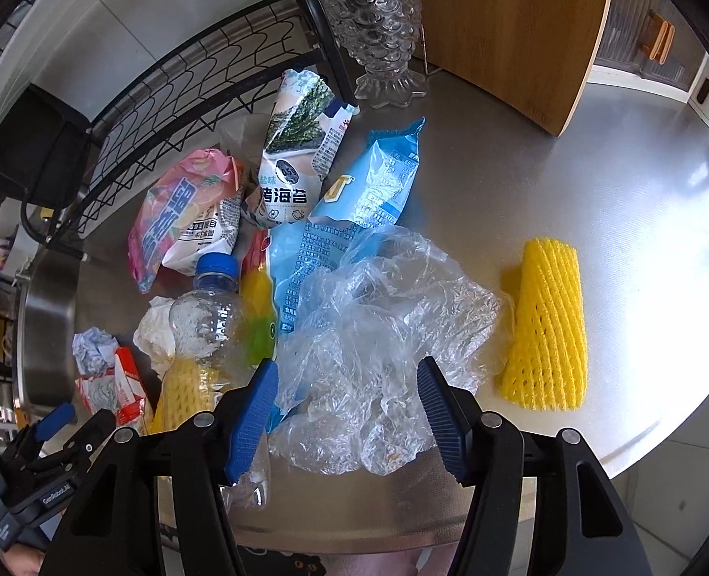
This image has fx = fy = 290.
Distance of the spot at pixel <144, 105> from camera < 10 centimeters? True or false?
false
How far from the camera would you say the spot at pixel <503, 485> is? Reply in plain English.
Approximately 4.7 centimeters.
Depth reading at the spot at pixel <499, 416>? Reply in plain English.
7.1 centimeters or so.
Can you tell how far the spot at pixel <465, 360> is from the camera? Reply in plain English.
I'd estimate 13.6 centimeters.
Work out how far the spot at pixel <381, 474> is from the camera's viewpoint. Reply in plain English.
It's roughly 14.1 centimeters from the lens.
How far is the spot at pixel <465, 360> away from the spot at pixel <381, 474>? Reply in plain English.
Roughly 8.1 centimeters.
